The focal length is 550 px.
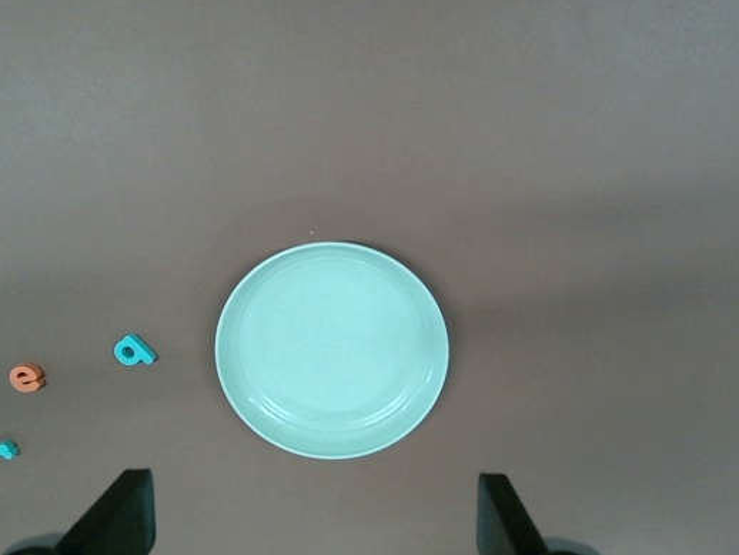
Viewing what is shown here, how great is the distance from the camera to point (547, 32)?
43.0 cm

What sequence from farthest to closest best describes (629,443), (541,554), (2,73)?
1. (629,443)
2. (2,73)
3. (541,554)

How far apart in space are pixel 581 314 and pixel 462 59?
0.239 meters

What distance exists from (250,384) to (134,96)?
25.9cm

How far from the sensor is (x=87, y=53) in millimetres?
424

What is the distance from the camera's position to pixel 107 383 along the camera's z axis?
0.495 meters

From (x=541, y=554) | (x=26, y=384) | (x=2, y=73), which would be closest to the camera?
(x=541, y=554)

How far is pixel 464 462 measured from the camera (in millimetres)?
524

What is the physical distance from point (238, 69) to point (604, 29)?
285mm

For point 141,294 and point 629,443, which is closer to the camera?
point 141,294

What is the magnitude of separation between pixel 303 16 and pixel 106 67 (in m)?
0.160

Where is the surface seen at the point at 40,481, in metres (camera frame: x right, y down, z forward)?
(-0.318, 0.197, 0.519)

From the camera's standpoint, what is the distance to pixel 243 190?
17.90 inches

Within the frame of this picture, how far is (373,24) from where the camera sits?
42.5 cm

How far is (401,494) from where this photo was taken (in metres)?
0.531

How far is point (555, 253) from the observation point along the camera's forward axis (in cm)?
47.4

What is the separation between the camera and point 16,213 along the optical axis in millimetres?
454

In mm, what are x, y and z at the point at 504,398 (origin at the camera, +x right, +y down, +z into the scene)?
(124, 111, 508)

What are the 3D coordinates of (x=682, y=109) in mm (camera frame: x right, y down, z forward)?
(252, -135, 447)

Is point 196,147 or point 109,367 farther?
point 109,367

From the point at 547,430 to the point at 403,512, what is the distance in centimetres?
16.1

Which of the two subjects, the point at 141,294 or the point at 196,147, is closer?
the point at 196,147

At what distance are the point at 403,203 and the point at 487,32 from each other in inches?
5.76
